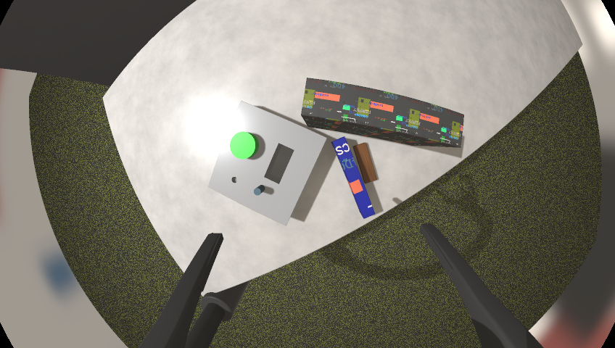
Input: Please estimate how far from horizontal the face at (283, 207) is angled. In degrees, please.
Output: 0°
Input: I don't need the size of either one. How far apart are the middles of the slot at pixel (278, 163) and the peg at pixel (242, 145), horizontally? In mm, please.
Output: 62 mm
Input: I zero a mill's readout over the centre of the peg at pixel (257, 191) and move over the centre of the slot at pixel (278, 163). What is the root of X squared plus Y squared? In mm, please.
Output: 50 mm
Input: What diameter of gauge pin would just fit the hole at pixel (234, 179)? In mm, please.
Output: 11 mm
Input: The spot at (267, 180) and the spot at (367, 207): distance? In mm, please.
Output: 171 mm
